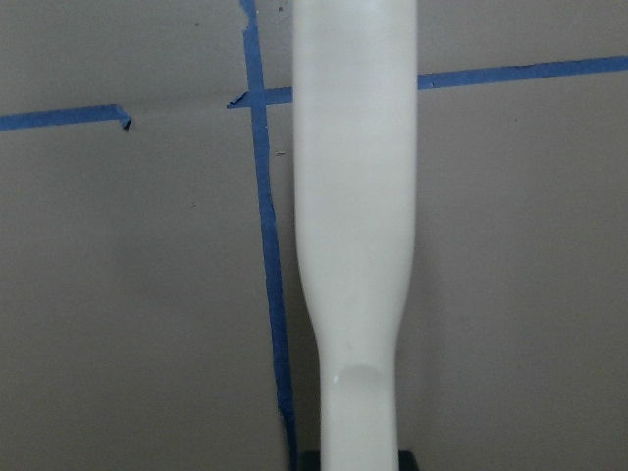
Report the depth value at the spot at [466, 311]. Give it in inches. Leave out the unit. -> 11.4
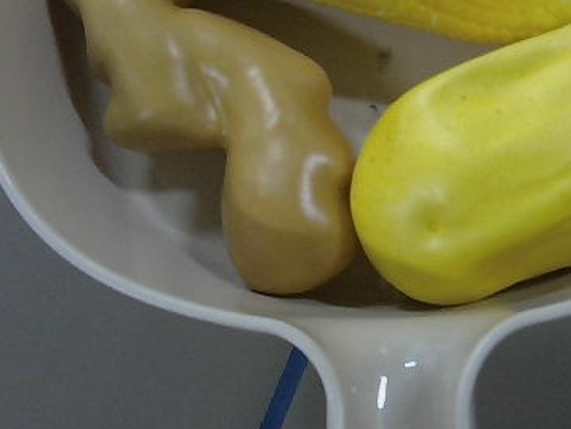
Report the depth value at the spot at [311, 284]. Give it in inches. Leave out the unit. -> 7.5
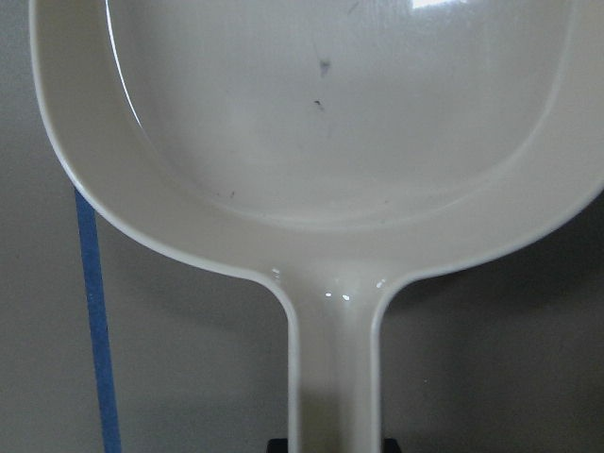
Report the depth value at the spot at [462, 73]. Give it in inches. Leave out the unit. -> 7.4
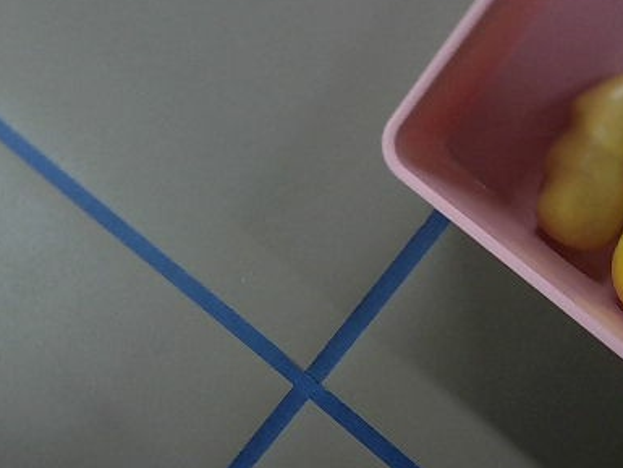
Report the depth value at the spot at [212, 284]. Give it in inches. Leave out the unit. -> 15.1
